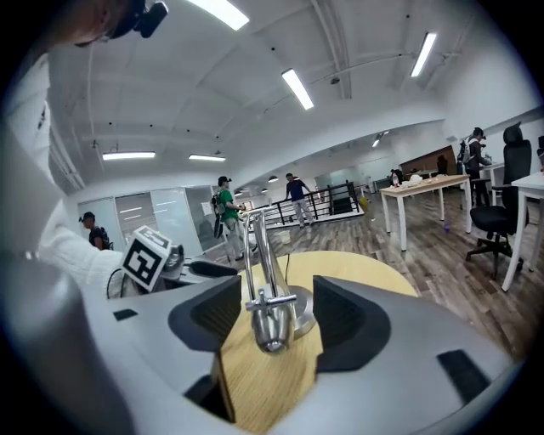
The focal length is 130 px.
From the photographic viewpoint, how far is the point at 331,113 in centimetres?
300.5

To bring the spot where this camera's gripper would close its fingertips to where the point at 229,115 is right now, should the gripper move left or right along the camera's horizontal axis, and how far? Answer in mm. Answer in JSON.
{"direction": "left", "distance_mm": 1257}

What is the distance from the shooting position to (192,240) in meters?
3.99

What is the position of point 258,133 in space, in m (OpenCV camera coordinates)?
(-0.541, -3.025, 4.295)

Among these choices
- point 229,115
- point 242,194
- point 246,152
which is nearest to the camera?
point 229,115

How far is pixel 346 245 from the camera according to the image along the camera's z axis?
6.290 ft

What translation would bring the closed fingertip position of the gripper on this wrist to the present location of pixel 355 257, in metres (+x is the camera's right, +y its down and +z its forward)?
(0.298, 0.095, 0.292)

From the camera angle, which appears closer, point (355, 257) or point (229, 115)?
point (355, 257)

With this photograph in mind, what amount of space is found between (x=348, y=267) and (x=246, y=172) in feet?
17.64

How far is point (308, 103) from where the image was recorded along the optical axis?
215.4cm

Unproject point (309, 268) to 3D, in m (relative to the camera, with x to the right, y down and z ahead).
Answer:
(0.134, 0.194, 0.444)

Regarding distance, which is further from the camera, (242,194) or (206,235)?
(242,194)

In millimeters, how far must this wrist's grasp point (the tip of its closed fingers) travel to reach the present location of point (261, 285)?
379

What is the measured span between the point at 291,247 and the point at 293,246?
5.5 centimetres

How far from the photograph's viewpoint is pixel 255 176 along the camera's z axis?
4.99m

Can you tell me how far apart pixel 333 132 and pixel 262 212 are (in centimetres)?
417.5

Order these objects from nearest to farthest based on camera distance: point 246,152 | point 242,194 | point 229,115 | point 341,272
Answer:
point 341,272
point 229,115
point 246,152
point 242,194

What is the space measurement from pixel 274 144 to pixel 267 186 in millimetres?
2729

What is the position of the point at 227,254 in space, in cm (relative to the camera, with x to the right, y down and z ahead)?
(-118.3, 100.9, 312.7)

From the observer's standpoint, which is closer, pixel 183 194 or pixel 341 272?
pixel 341 272

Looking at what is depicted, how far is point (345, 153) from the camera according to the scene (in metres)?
5.10

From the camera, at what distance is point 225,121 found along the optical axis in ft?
10.92

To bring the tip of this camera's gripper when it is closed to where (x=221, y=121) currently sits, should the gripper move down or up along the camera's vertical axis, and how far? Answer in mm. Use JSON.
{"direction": "up", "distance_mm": 2902}

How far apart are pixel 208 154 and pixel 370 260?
576.8 cm

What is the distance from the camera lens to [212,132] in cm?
358.8

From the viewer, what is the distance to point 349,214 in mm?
3496

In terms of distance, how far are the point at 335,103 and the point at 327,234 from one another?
376.8cm
